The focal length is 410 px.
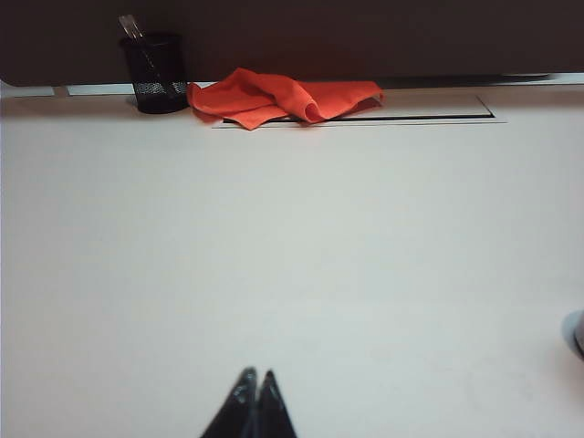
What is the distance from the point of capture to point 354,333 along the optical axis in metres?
0.27

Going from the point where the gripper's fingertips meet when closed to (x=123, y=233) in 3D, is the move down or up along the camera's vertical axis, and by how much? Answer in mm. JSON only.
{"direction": "up", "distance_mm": 26}

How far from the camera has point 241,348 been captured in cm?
26.7

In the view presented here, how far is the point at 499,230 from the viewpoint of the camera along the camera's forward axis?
35.6cm

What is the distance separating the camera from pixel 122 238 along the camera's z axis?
372 millimetres

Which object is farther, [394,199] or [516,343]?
[394,199]

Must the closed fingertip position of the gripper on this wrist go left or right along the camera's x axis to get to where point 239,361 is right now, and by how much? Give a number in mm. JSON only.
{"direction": "left", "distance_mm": 28}

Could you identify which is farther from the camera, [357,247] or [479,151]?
[479,151]

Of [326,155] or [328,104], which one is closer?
[326,155]

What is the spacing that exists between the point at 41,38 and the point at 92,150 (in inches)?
10.88

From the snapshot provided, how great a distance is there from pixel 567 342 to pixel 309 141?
35.5 cm

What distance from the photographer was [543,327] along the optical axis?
269 millimetres

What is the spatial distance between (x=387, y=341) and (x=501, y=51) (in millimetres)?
553

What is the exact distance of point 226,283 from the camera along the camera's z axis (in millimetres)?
317

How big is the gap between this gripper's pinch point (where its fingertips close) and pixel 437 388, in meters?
0.18

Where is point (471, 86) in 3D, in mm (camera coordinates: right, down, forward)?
(278, -217, 675)

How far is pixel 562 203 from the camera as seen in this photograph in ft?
1.27

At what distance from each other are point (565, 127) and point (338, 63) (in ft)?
1.08

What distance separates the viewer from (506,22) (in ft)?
1.98

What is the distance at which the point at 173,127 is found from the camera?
0.59 metres

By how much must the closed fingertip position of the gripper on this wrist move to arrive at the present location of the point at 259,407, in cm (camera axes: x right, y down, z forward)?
(-1.3, 6.7, 13.8)

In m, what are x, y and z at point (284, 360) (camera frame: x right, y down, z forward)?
(-0.010, 0.087, 0.257)

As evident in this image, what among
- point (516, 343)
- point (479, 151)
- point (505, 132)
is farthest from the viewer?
point (505, 132)

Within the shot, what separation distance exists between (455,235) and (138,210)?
299 millimetres

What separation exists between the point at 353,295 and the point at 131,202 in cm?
25.4

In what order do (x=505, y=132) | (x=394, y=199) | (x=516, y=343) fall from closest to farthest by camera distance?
(x=516, y=343)
(x=394, y=199)
(x=505, y=132)

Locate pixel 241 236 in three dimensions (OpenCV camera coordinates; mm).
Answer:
(-52, 15, 366)
